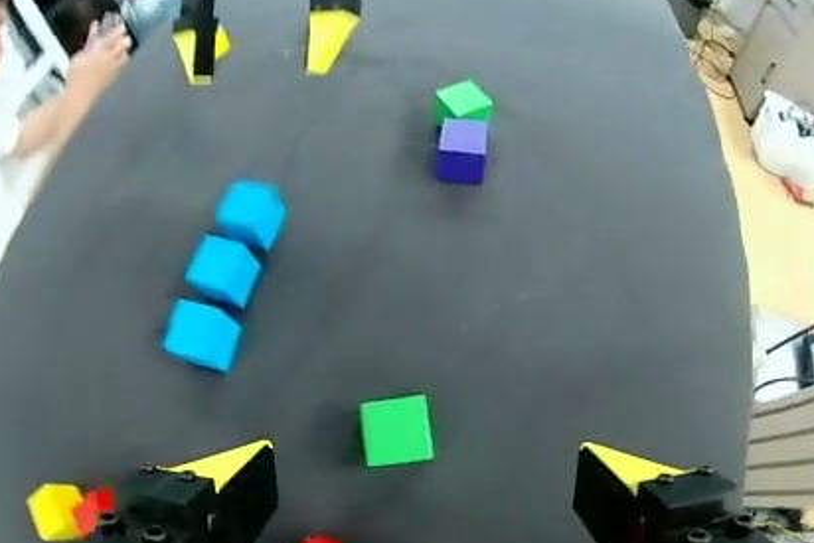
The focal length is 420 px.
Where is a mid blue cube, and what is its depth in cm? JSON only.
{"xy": [222, 269], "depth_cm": 21.8}
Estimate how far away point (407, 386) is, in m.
0.22
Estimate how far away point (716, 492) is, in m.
0.06
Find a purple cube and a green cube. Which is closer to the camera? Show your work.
Purple cube: pixel (465, 139), depth ≈ 24.7 cm
Green cube: pixel (394, 425), depth ≈ 18.5 cm
Compare the depths: 18.5 < 24.7
Closer: green cube
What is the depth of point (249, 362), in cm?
22.7
